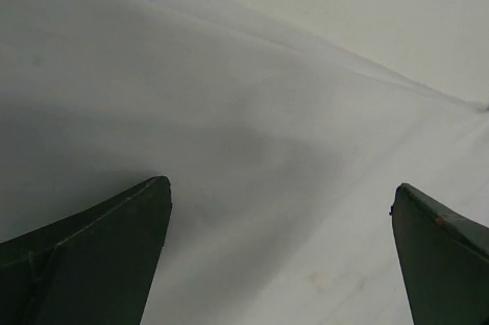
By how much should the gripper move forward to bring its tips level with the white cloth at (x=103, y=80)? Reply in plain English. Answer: In the gripper's forward direction, the gap from the tips to the white cloth at (x=103, y=80) measures 15 mm.
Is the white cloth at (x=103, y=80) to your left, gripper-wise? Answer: Yes.
